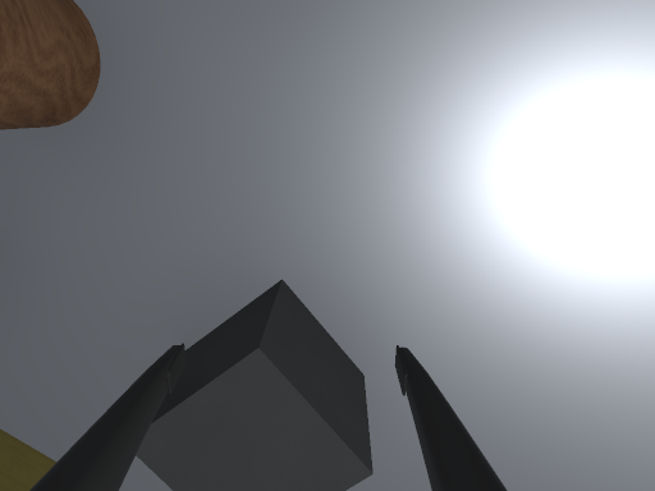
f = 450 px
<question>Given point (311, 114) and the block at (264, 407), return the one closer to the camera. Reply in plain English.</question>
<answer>the block at (264, 407)</answer>
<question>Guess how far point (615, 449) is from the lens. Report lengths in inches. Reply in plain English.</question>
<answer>Approximately 8.1 inches.</answer>
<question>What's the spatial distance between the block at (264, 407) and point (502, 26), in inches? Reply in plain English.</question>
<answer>Somewhere around 5.9 inches.</answer>
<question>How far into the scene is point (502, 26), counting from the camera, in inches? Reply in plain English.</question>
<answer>It's 6.2 inches away.</answer>
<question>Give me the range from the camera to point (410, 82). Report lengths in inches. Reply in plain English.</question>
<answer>6.4 inches, roughly.</answer>
